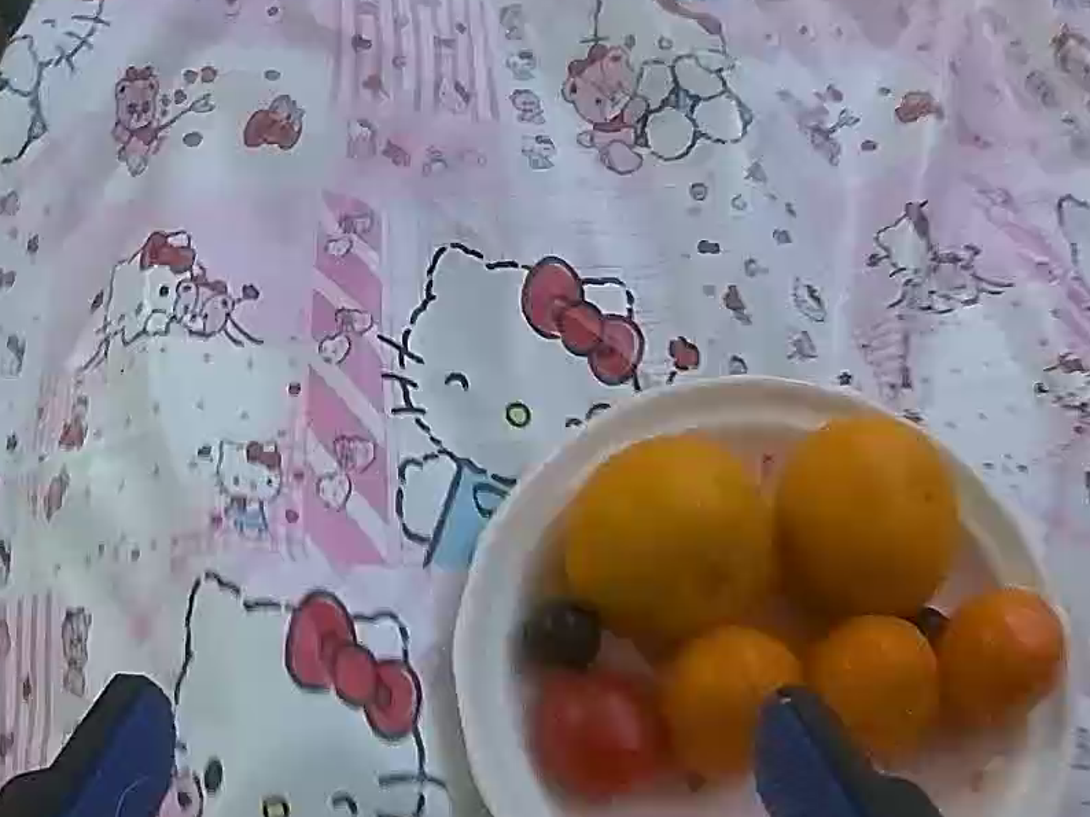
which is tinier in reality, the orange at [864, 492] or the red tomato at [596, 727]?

red tomato

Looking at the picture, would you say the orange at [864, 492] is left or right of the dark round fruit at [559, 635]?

right

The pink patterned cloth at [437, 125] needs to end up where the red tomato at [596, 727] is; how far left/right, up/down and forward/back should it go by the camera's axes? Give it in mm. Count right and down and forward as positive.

[+47, +223, -144]

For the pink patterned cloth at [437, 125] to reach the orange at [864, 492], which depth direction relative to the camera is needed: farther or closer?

closer

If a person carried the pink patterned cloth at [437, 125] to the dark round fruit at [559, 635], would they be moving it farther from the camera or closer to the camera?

closer

